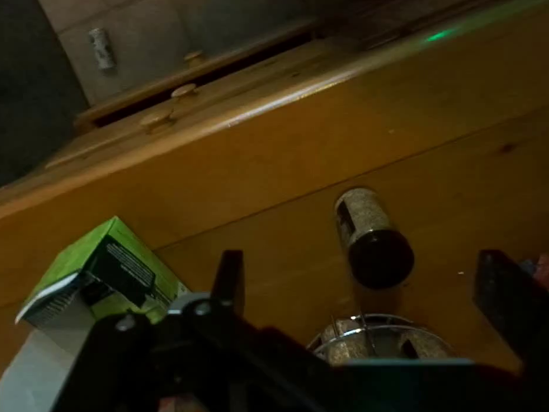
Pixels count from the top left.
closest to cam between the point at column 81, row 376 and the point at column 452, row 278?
point at column 81, row 376
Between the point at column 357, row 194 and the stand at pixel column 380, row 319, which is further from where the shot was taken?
stand at pixel column 380, row 319
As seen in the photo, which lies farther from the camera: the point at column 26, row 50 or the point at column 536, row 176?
point at column 26, row 50
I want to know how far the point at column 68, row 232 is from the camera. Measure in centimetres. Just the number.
38.9
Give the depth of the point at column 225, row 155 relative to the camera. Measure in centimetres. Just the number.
36.3
